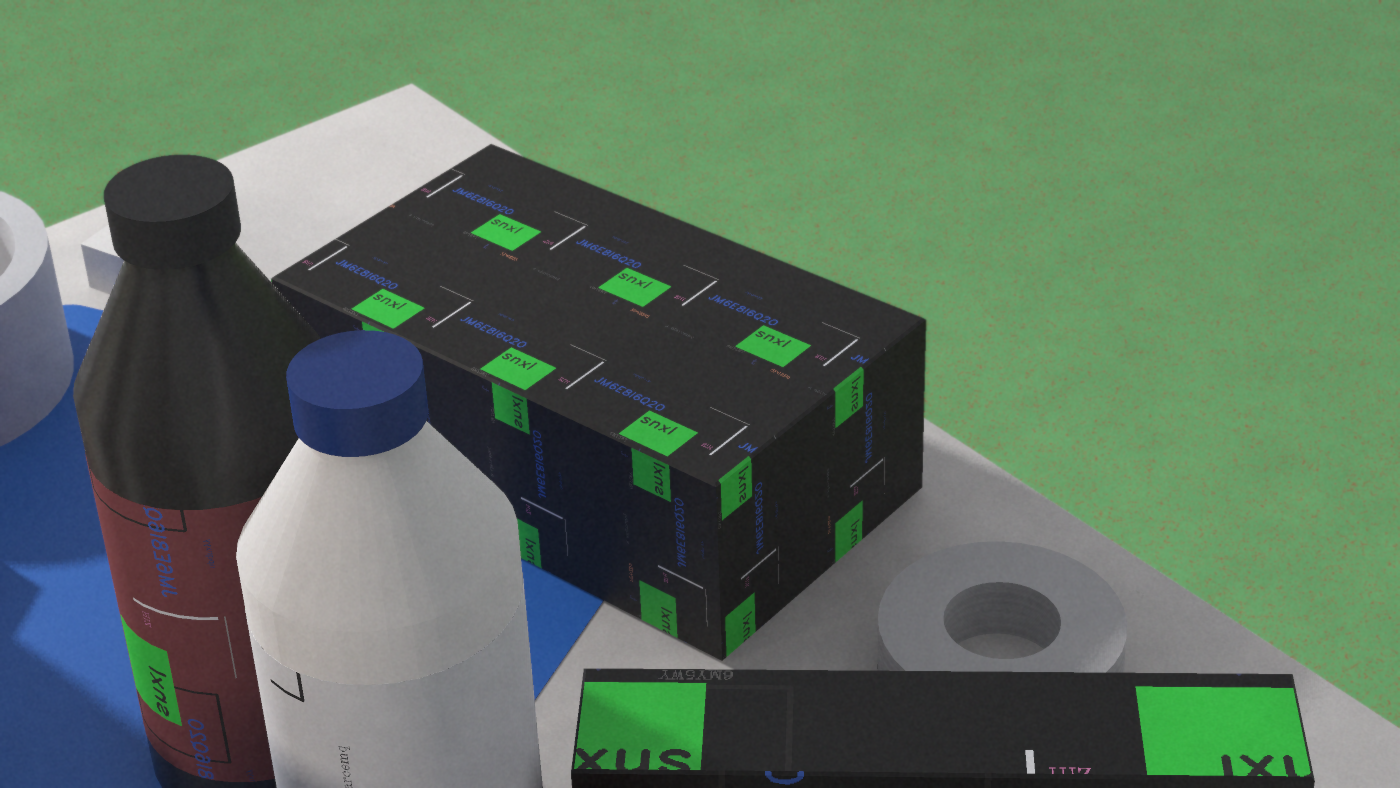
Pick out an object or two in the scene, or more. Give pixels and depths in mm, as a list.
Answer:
- box (638, 387): 718 mm

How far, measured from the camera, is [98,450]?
0.614 meters

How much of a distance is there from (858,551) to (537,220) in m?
0.143

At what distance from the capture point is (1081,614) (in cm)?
70.2

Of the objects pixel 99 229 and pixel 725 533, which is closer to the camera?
pixel 725 533

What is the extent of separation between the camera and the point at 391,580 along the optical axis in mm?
566

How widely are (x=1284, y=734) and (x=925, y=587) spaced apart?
4.83 inches

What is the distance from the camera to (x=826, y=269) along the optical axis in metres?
2.515

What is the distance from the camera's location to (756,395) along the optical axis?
0.714 metres

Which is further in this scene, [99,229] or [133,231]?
[99,229]

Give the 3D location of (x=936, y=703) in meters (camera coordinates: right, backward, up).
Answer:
(0.059, -0.638, -0.077)

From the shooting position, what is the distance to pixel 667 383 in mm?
720

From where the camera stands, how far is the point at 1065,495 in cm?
221.5

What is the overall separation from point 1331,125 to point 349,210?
77.44 inches

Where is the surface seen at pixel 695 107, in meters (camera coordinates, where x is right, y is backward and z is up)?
(-0.005, -2.782, 0.311)

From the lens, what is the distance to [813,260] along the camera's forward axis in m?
2.528

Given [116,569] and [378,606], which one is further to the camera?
[116,569]

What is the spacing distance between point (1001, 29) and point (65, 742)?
231.8 centimetres
